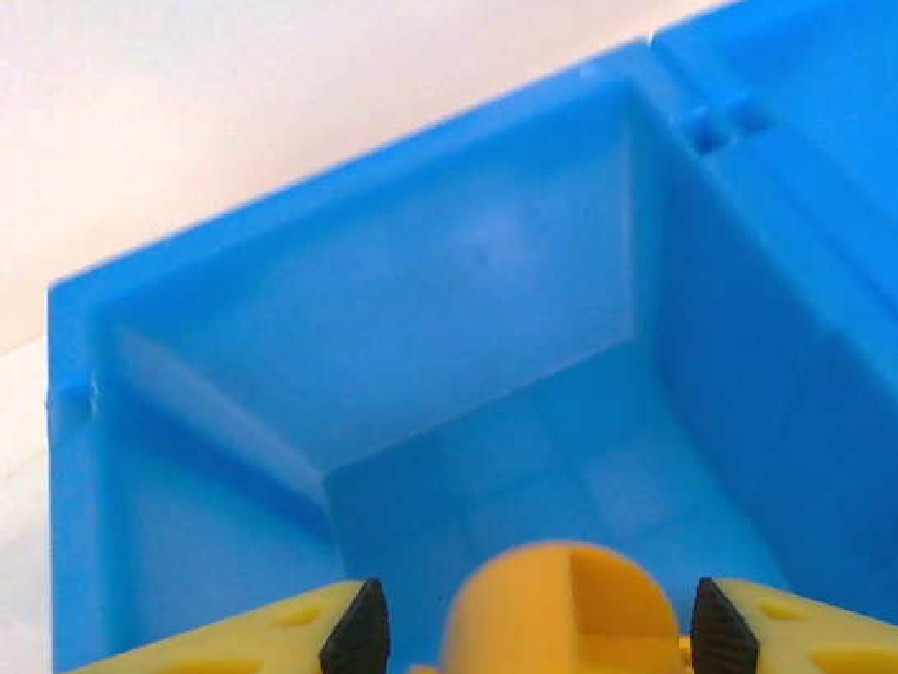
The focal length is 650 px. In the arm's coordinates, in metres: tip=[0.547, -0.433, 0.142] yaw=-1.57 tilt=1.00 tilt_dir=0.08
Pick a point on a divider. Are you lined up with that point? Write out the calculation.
Divider: pixel (773, 307)
Spot straight below the gripper: (541, 616)
Offset right in the picture ≈ 0.047 m
Offset up in the picture ≈ 0.060 m
Picture right, in the arm's axes = (cos(yaw), sin(yaw)) = (cos(-1.57), sin(-1.57)) = (0.001, -1.000)
Picture up, in the arm's axes = (-sin(yaw), cos(yaw)) = (1.000, 0.001)
Move = offset right · picture right + offset up · picture up = 0.047 · (0.001, -1.000) + 0.060 · (1.000, 0.001) = (0.060, -0.047) m
Target = tip + move = (0.547, -0.433) + (0.060, -0.047) = (0.607, -0.480) m
Length of the move = √(0.060² + (-0.047)²) = 0.076 m
Lined up (within 0.02 m)? 0.076 ≥ 0.02, so no
